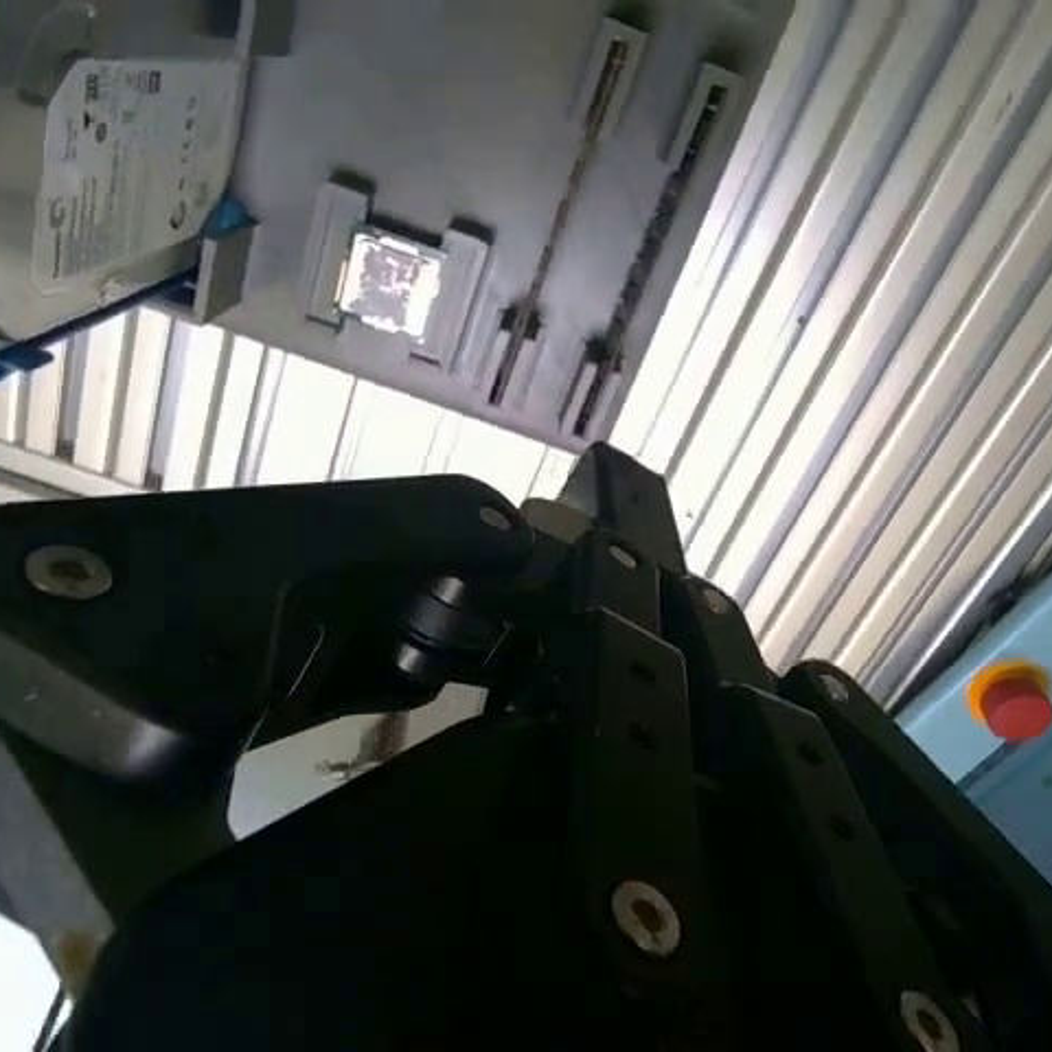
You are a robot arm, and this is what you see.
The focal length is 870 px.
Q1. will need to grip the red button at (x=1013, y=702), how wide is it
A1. 28 millimeters.

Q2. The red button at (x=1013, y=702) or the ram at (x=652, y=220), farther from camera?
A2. The red button.

